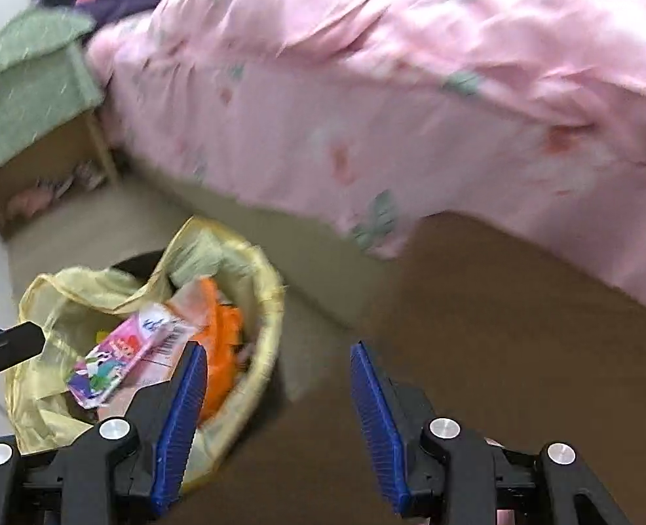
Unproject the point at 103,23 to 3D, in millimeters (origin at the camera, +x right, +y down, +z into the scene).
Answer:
(-864, -971, 1254)

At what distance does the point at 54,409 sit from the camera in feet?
0.840

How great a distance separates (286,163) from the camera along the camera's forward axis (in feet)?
2.250

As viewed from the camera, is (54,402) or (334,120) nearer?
(54,402)

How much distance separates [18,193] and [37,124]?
50.4 cm

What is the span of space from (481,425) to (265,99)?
1.930ft

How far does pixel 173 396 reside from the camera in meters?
0.091

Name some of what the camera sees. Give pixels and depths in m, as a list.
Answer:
- pink wrapper (126, 349): 0.312 m

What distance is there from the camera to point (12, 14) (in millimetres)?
1113

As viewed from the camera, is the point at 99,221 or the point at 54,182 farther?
the point at 54,182

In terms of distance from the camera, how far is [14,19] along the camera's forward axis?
43.83 inches

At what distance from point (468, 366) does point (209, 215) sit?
986 mm

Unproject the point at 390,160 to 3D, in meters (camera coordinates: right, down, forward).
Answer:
(0.087, -0.128, 0.501)

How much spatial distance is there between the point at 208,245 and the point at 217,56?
494 mm

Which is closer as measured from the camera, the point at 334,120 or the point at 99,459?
the point at 99,459

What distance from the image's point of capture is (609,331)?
0.241 m

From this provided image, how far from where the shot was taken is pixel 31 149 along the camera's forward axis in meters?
1.414

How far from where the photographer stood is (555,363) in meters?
0.229
